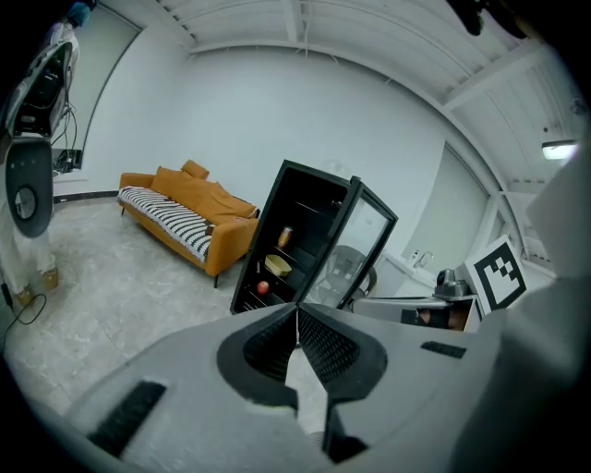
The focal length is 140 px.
Looking through the camera, pixel (259, 192) is about one hundred thirty-five centimetres away.
From the lens, pixel (206, 153) is about one hundred thirty-five centimetres away.
The z-distance from the camera to pixel (396, 295) is one hundred centimetres.
The distance between the lens and pixel (183, 181) is one hundred twenty-five centimetres.
